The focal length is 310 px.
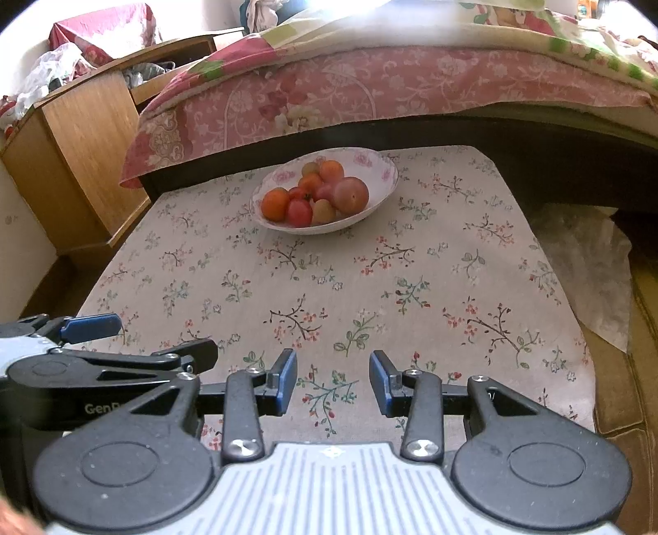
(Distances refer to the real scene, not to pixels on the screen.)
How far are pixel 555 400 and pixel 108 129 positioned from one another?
1.160 metres

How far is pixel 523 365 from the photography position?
191mm

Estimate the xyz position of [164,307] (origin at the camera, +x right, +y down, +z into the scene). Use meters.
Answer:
(-0.192, 0.024, 0.316)

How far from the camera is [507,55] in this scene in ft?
0.987

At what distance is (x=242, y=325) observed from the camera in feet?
0.912

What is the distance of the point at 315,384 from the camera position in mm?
225

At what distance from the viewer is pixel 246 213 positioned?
0.408m

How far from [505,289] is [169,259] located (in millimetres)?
400

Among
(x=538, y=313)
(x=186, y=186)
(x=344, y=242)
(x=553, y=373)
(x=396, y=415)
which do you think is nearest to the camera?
(x=396, y=415)

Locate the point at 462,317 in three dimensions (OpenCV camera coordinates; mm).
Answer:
(106, 25, 233)

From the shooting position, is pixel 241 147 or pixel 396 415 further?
pixel 241 147

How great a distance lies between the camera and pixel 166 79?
0.843 meters

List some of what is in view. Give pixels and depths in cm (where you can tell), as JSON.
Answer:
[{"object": "pale plastic sheet", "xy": [592, 263], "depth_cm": 47.5}, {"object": "larger reddish fruit", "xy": [351, 194], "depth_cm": 31.4}, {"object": "wooden cabinet", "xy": [73, 164]}, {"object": "white floral bowl", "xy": [382, 173], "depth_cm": 36.1}]

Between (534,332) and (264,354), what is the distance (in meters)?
0.226

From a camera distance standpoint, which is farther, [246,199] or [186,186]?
[186,186]

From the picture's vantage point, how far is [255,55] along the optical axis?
1.134 feet

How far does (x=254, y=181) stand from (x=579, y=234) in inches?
26.49

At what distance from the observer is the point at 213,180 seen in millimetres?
503
